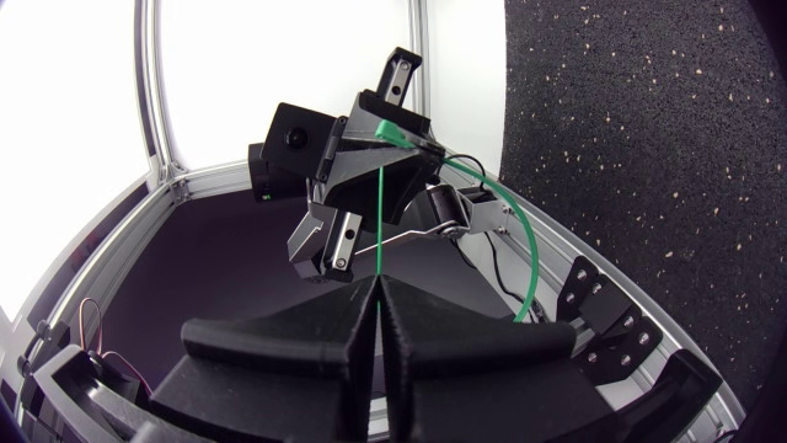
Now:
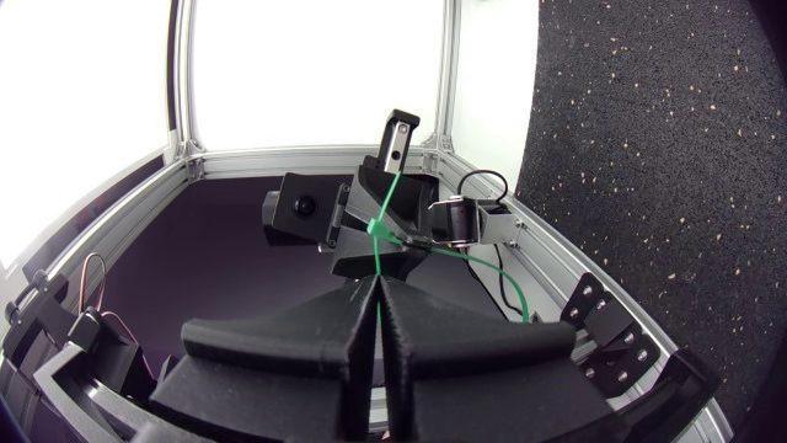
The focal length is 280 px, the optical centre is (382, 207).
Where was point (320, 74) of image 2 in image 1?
[290, 79]
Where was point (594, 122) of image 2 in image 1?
[572, 97]
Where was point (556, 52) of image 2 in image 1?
[525, 27]
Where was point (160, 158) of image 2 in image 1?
[144, 185]
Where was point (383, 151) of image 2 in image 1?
moved
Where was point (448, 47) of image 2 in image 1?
[416, 34]
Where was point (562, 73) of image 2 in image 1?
[534, 49]
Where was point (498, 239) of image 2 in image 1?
[487, 226]
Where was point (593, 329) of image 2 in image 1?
[590, 316]
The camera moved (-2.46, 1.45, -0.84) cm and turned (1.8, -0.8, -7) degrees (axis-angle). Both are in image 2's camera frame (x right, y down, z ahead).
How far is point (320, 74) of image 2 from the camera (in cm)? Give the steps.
In image 1: (290, 79)
Lens distortion: too large to triangulate
Depth: about 68.1 cm
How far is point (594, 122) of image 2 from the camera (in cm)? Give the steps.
In image 1: (572, 97)
Lens distortion: too large to triangulate
Depth: about 28.0 cm
